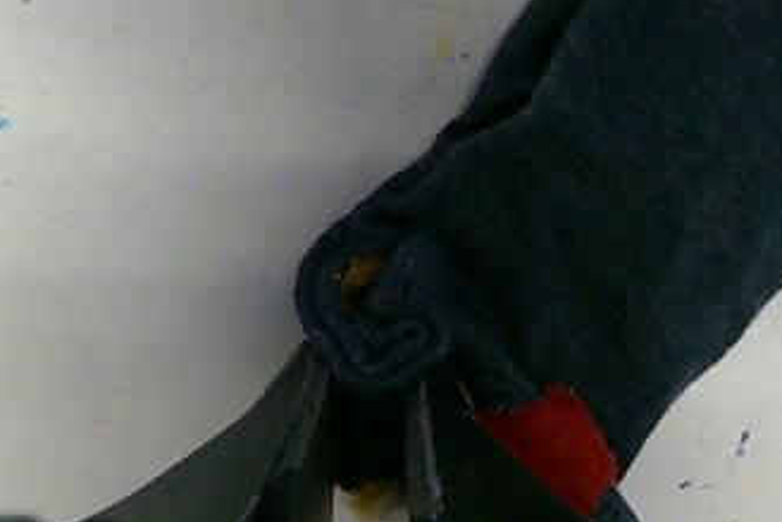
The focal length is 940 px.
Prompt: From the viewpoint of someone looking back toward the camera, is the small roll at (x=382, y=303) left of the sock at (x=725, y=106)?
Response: No.

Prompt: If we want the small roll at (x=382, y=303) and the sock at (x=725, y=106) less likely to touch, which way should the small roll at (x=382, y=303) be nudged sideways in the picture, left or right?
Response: Left.

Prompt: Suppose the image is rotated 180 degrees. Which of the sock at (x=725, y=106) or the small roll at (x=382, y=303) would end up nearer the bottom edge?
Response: The sock.

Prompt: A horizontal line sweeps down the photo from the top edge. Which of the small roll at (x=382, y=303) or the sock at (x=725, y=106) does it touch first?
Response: The sock.

